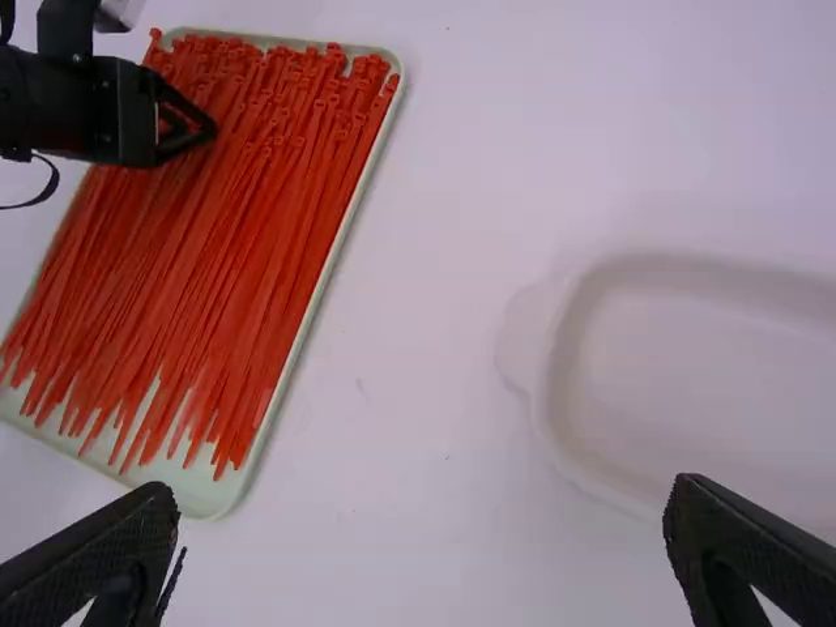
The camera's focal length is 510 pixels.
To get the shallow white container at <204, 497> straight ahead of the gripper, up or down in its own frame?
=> down
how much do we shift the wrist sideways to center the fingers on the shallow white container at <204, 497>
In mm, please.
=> left 148
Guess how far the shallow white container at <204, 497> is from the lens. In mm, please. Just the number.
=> 347
